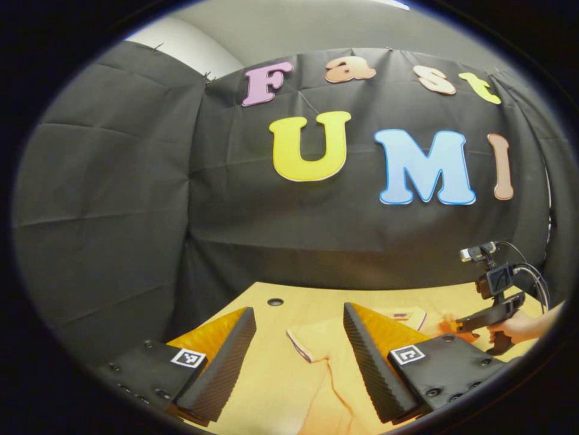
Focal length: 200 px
At what distance from the camera does point <234, 143> appear? Use metres.

Looks like 0.856 metres.

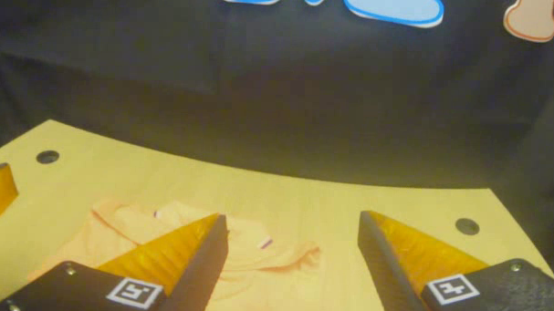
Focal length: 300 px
At what distance from the camera does point <262, 105> appear? Use metres.

Looks like 0.487 metres.

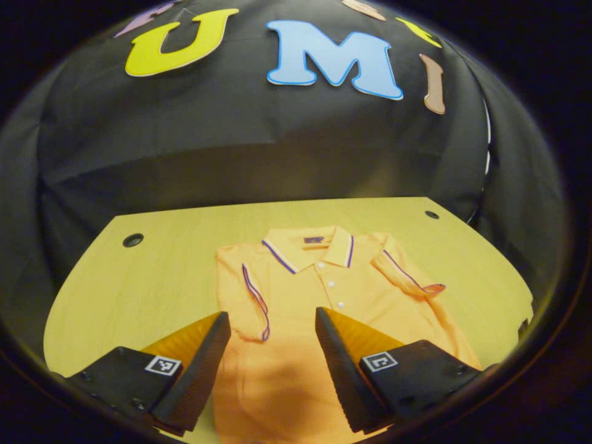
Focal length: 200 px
At what distance from the camera does point <226, 210> appear? Use metres.

Looks like 0.481 metres.

